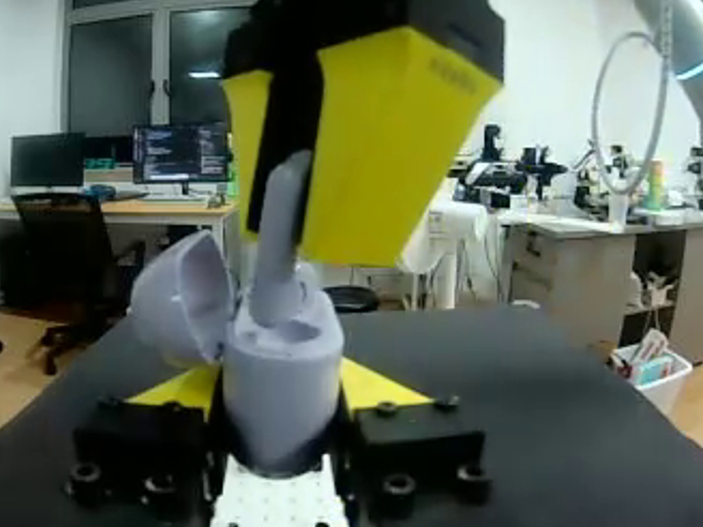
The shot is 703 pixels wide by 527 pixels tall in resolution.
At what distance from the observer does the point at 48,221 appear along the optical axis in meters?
1.590

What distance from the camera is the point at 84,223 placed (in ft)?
5.262

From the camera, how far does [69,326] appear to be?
1969mm

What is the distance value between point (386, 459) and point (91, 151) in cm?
341.8

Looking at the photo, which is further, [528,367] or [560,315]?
[560,315]

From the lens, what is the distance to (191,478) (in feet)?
0.235

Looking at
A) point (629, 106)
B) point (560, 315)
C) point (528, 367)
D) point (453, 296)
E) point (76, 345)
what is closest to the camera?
point (528, 367)

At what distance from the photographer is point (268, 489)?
32.3cm

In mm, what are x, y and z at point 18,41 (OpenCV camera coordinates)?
(-2306, -1496, 2227)

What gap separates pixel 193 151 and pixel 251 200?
249.1 centimetres

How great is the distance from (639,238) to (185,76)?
2.864 m

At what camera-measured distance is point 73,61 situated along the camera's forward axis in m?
2.647

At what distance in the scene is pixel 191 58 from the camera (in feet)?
8.928

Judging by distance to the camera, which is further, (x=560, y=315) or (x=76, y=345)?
(x=76, y=345)

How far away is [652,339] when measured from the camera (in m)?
1.354

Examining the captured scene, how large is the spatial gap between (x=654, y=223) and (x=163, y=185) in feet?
8.152

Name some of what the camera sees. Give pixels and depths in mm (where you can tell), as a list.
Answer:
- small pale earbud (277, 211): 77 mm
- case (283, 363)

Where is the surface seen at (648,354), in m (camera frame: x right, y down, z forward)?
(1.053, 0.359, 1.321)
